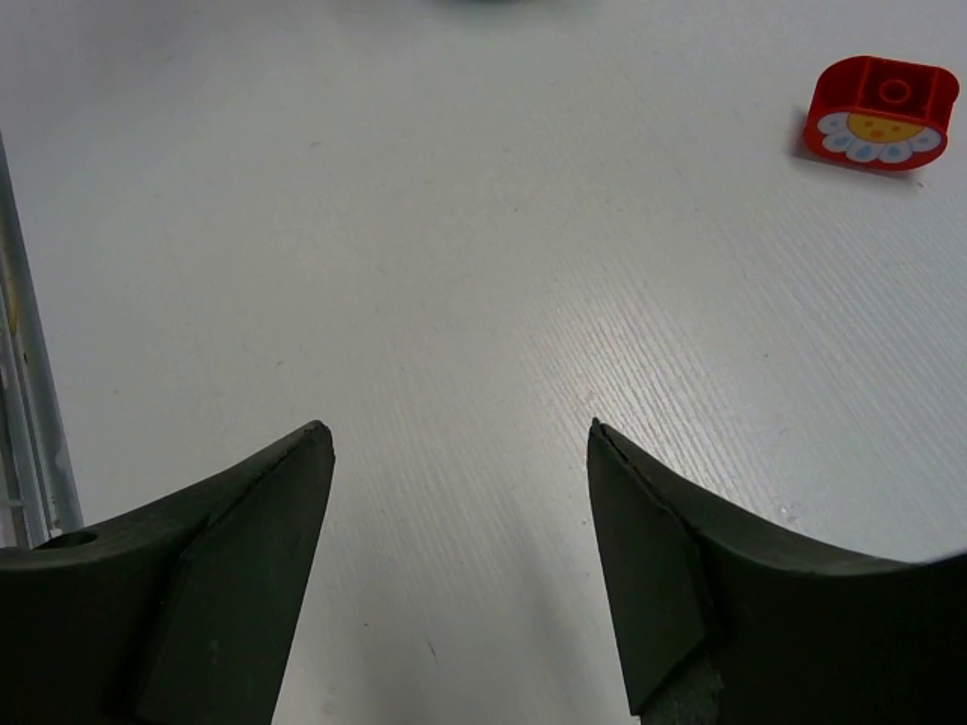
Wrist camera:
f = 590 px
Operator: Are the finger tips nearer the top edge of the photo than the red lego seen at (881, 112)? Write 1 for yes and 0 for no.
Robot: 0
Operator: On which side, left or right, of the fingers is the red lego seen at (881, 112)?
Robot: right
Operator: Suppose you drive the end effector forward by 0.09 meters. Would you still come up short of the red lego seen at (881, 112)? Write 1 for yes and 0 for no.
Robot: 1
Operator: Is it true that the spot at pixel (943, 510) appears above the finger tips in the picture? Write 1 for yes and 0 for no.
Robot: 0
